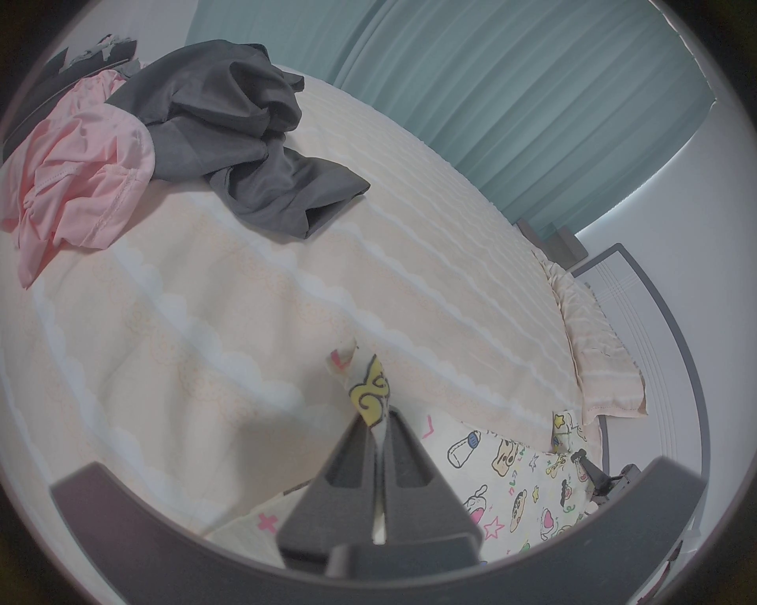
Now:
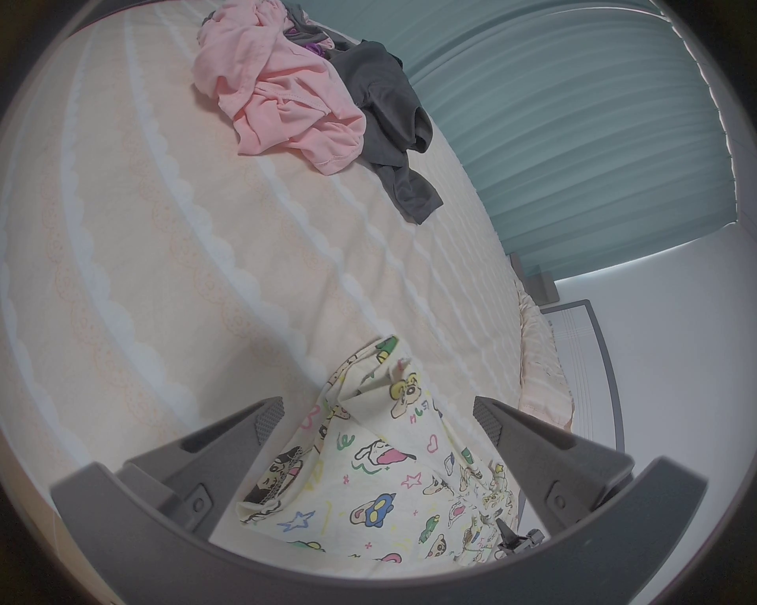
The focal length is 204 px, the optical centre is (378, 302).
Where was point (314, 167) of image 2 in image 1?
[85, 249]
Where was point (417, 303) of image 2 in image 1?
[303, 424]
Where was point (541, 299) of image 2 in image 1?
[568, 260]
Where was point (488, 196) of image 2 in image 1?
[471, 165]
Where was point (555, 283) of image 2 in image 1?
[576, 236]
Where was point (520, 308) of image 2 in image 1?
[551, 284]
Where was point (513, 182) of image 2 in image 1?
[490, 141]
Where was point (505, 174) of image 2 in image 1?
[478, 136]
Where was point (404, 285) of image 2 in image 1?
[254, 400]
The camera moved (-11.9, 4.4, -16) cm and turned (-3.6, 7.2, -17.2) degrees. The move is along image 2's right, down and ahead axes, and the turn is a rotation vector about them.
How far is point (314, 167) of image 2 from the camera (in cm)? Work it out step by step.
In image 1: (85, 249)
Lens distortion: too large to triangulate
Depth ≈ 18.8 cm
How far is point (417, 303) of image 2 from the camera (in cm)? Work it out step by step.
In image 1: (303, 424)
Lens distortion: too large to triangulate
Depth ≈ 25.4 cm
